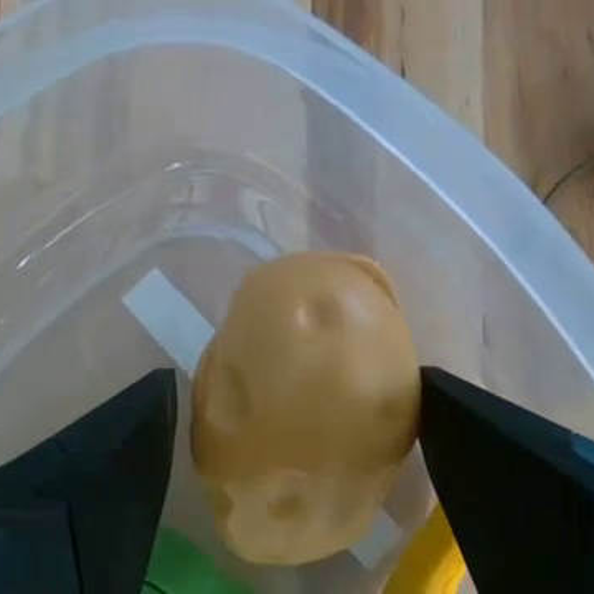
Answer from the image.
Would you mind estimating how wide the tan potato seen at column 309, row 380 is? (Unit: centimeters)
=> Around 4.1 centimeters across.
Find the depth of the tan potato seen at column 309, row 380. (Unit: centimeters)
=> 8.9 centimeters.
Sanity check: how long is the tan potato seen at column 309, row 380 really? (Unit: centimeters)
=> Maybe 5.8 centimeters.
